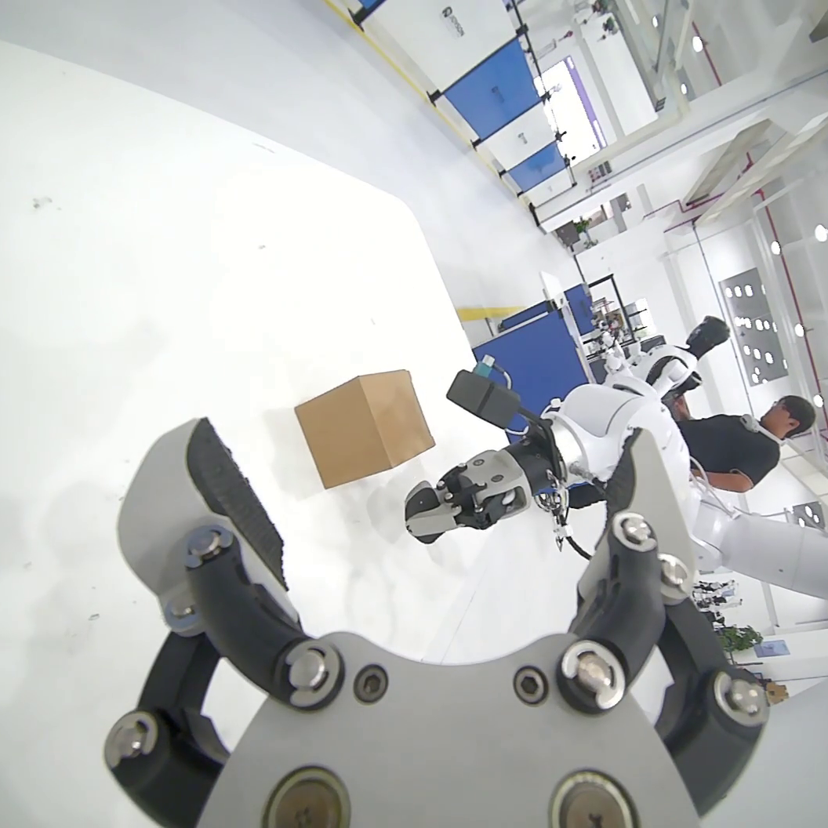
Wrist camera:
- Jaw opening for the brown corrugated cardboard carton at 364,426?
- Approx. 0.11 meters
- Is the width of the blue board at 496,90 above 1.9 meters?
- No
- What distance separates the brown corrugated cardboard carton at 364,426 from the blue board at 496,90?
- Approx. 5.14 meters
